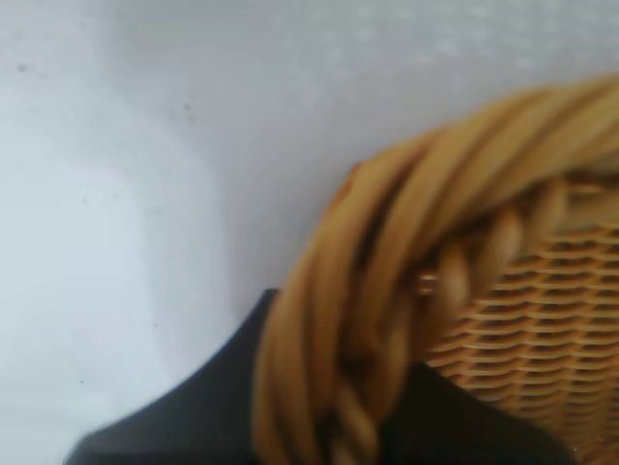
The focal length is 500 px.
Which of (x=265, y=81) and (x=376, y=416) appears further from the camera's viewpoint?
(x=265, y=81)

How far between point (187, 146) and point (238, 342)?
66mm

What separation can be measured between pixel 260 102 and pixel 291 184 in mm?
26

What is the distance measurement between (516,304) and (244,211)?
3.74 inches

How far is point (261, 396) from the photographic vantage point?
7.2 centimetres

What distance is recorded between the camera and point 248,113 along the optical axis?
13.7 cm

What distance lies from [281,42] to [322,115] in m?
0.023

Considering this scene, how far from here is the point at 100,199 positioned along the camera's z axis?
0.448 ft

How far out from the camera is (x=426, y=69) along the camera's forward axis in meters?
0.145

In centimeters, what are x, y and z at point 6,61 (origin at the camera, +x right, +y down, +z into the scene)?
(-7.3, -3.8, 12.0)

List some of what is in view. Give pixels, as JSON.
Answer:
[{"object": "basket", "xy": [388, 291]}]

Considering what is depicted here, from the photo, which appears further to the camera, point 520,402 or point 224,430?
point 520,402

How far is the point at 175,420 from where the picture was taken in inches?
2.49

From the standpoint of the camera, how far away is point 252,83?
5.31 inches

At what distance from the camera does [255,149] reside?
142 millimetres

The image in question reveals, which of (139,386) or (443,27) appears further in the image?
(139,386)

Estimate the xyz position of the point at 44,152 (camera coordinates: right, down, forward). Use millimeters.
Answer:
(-69, -17, 129)

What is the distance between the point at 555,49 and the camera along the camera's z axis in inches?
5.97
